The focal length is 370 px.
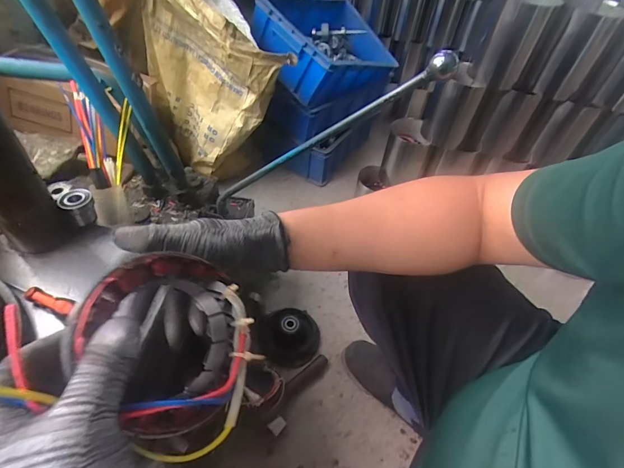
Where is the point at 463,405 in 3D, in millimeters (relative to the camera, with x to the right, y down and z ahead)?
(151, 171, 369)

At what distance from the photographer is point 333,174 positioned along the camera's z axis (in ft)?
4.217

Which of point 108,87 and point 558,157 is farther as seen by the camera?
point 558,157

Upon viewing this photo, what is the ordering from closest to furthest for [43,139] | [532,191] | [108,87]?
[532,191]
[108,87]
[43,139]

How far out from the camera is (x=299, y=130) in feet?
3.747

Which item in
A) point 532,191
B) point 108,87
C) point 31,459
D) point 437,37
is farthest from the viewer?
point 437,37

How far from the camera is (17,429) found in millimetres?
180

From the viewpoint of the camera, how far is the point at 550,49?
760 mm

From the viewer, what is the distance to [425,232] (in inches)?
15.05

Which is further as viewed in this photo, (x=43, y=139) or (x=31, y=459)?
(x=43, y=139)

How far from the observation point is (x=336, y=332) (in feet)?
3.023

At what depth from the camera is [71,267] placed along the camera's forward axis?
1.476ft

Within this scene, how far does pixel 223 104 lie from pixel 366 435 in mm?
868

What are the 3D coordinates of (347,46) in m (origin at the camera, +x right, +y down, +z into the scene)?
(0.113, -0.595, 1.171)

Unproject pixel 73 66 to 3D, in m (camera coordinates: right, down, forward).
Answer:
(-0.307, -0.216, 0.477)

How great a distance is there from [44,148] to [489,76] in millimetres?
895

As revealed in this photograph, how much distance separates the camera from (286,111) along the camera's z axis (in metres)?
1.090

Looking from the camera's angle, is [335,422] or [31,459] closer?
[31,459]

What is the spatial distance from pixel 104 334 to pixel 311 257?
0.214 m

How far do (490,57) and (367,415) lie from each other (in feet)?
2.644

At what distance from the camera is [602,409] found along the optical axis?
228mm

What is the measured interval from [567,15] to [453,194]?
2.014ft

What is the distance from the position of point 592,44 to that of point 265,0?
2.471 feet
